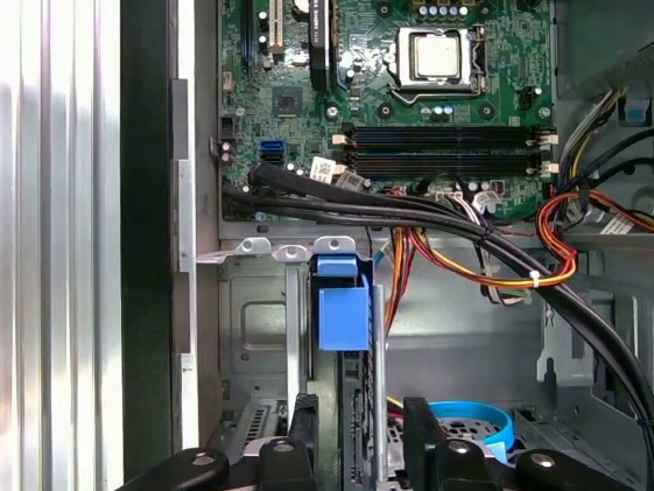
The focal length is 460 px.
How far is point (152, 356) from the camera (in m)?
0.17
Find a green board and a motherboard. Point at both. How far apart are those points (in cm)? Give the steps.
Green board: at (371, 12), depth ~ 33.9 cm
Motherboard: at (384, 68), depth ~ 33.8 cm
Difference across the image ~ 4.3 cm
Depth difference = 33.9 - 33.8 = 0.1 cm
Total distance = sqrt(difference across the image**2 + depth difference**2) = sqrt(4.3**2 + 0.1**2) = 4.3 cm
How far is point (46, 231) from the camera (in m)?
0.34
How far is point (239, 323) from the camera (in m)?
0.34
